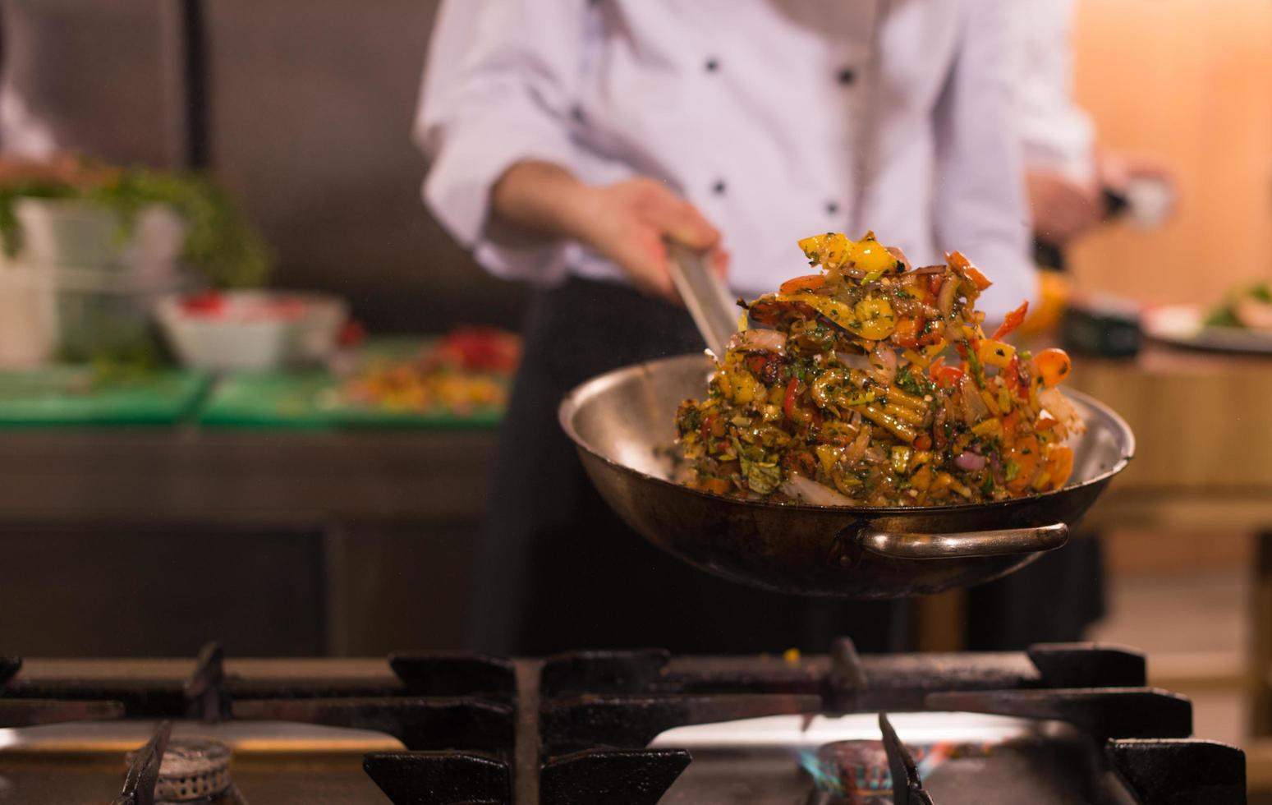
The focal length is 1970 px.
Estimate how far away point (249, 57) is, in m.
2.62
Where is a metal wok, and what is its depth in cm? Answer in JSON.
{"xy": [818, 533], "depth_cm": 104.4}
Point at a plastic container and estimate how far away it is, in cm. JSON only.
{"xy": [252, 329], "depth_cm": 235.4}
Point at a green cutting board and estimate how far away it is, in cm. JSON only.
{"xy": [315, 406], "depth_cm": 221.6}
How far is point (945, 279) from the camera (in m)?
1.08
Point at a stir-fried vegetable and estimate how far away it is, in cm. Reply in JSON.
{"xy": [879, 389], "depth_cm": 106.9}
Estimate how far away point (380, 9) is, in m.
2.63
